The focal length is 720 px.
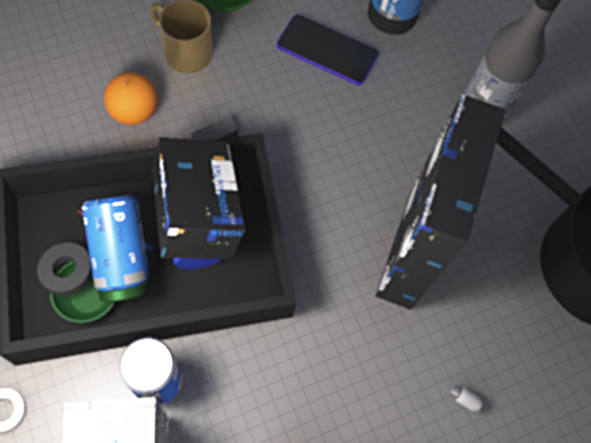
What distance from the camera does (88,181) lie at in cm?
106.4

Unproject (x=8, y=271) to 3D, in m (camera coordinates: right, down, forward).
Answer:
(-0.379, 0.065, 0.964)

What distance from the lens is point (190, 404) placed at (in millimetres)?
981

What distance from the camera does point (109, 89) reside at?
1.076 m

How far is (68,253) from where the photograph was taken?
98.8 centimetres

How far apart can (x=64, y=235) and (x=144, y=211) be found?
0.389 feet

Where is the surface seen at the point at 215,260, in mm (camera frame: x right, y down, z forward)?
(-113, 54, 1025)

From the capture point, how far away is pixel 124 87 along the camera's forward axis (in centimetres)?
106.8

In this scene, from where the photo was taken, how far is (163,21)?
112.4 centimetres

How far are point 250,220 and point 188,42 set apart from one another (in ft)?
0.943

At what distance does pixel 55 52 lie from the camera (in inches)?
46.00

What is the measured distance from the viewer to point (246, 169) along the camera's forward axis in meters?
1.112
